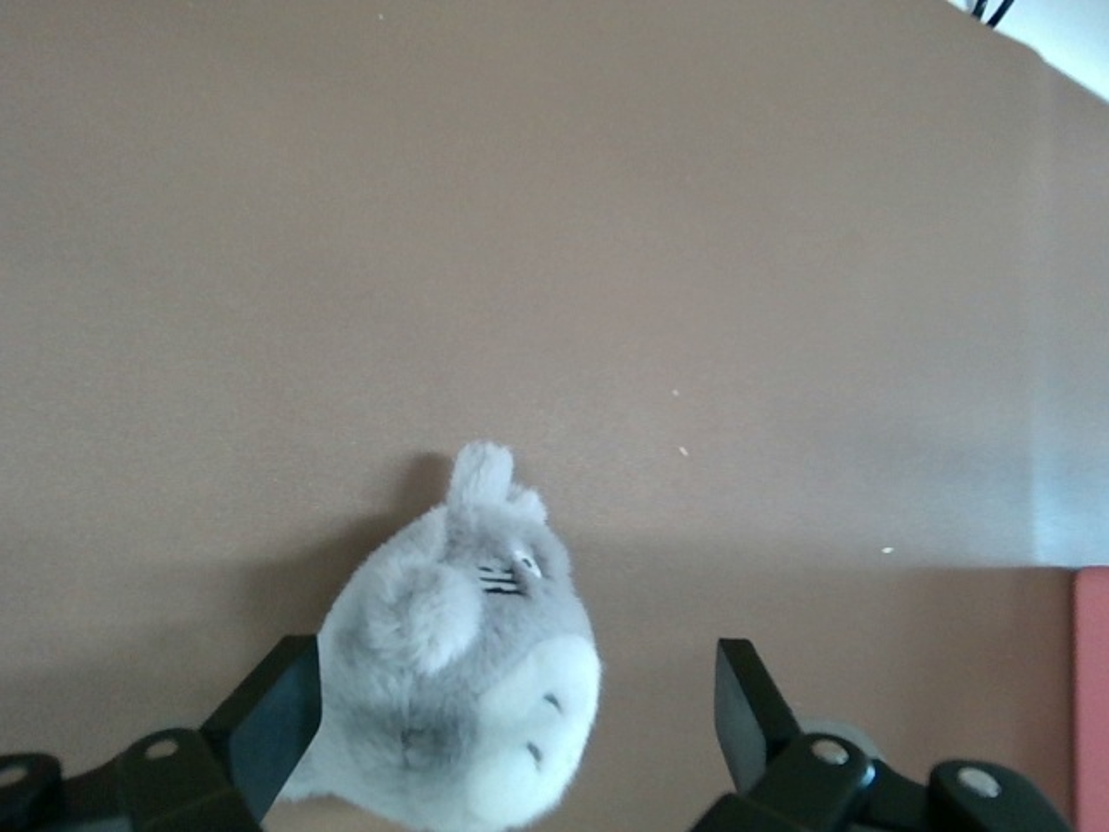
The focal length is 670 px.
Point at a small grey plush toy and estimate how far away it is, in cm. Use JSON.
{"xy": [460, 666], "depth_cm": 15.4}
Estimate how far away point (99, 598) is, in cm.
18.2
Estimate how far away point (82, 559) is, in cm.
18.1
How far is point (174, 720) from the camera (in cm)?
18.6
